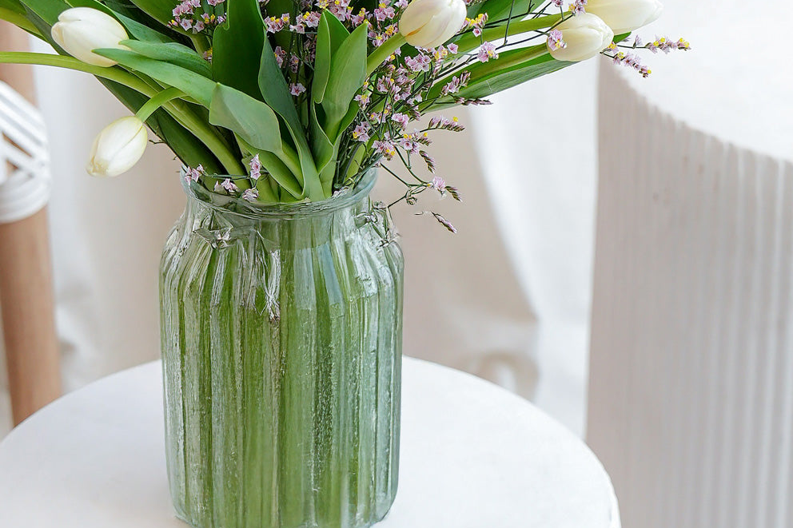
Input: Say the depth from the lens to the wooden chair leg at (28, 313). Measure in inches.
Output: 71.4 in
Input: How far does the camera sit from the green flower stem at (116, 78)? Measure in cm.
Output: 103.1 cm
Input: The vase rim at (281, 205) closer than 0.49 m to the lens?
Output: no
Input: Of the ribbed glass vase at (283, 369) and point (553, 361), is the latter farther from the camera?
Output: yes
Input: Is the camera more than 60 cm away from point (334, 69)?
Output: yes
